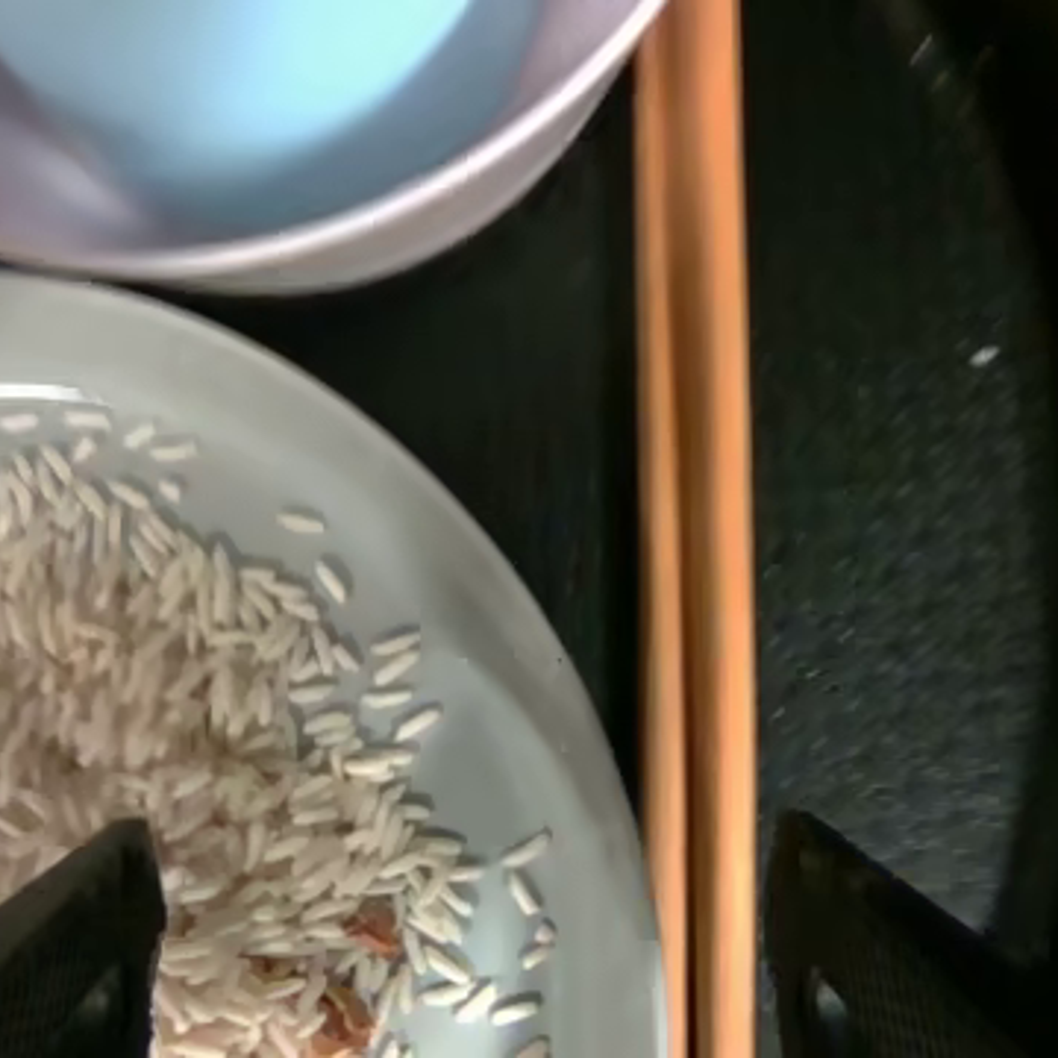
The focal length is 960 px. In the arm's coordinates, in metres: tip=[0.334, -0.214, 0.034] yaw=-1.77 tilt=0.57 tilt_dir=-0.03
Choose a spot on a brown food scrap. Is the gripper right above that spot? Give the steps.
Brown food scrap: at (371, 930)
Going straight down, the gripper lands at: (492, 803)
Offset right in the picture ≈ -0.016 m
Offset up in the picture ≈ -0.017 m
Picture right, in the arm's axes = (cos(yaw), sin(yaw)) = (cos(-1.77), sin(-1.77)) = (-0.198, -0.980)
Picture up, in the arm's axes = (-sin(yaw), cos(yaw)) = (0.980, -0.198)
Move = offset right * picture right + offset up * picture up = -0.016 * (-0.198, -0.980) + (-0.017) * (0.980, -0.198) = (-0.013, 0.019) m
New position = tip + move = (0.334, -0.214) + (-0.013, 0.019) = (0.321, -0.195) m
Distance to move = sqrt((-0.013)^2 + 0.019^2) = 0.023 m
Lined up (within 0.02 m)? 0.023 >= 0.02, so no
